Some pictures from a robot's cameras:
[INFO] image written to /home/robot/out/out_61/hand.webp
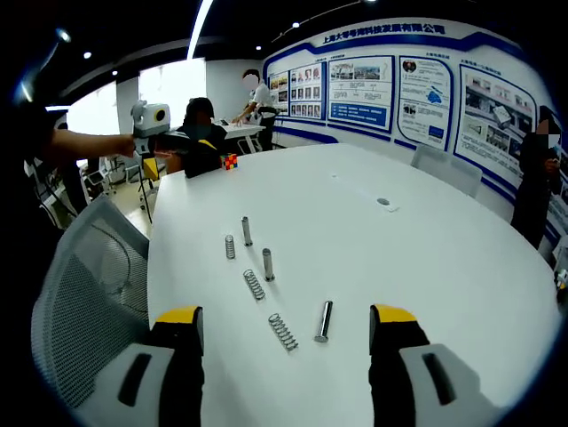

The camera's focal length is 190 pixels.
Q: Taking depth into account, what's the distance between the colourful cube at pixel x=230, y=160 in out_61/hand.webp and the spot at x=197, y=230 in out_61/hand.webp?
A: That's roughly 422 millimeters.
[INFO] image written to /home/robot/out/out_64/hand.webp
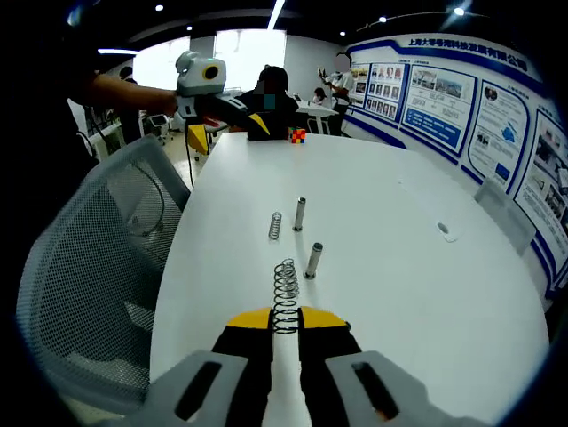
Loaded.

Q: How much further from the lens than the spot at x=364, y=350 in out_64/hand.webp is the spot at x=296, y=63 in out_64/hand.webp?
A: I'd say 3188 millimeters.
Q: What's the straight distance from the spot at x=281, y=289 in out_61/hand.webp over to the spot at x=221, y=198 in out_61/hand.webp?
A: That's roughly 345 millimeters.
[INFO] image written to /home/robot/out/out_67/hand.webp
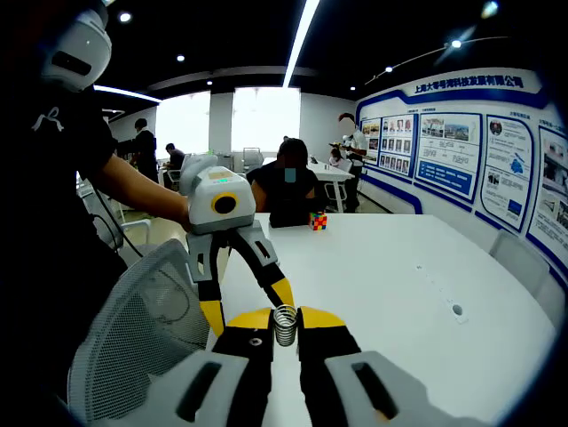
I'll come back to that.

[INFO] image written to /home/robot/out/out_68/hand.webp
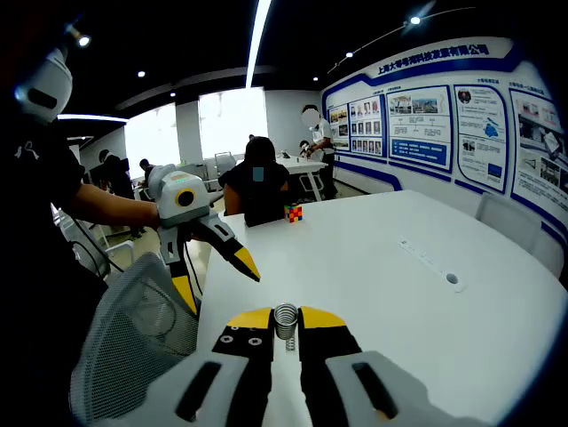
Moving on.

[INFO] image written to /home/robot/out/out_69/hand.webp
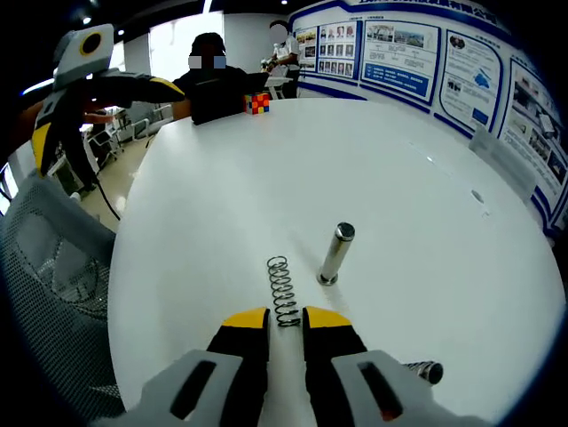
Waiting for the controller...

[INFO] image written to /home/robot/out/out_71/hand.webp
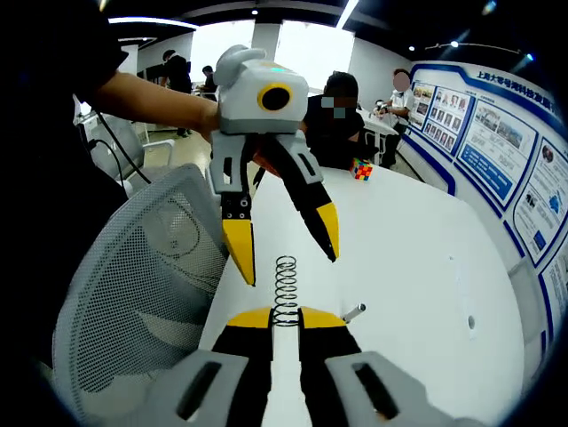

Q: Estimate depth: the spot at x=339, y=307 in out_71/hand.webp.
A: The camera is 276 millimeters from the spot at x=339, y=307 in out_71/hand.webp.
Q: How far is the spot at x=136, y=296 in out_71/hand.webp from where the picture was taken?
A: 178 millimeters, roughly.
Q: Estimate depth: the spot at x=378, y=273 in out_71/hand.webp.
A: 334 millimeters or so.
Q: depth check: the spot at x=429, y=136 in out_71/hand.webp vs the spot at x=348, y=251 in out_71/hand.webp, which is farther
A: It's the spot at x=429, y=136 in out_71/hand.webp.
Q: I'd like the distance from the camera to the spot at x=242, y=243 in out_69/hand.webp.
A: I'd say 162 millimeters.
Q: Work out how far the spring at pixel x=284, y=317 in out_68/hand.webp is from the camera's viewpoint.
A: Approximately 110 millimeters.
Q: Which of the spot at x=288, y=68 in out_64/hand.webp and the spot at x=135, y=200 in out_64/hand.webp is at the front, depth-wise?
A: Should be the spot at x=135, y=200 in out_64/hand.webp.
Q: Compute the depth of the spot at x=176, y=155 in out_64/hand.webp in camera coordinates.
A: I'd say 2493 millimeters.
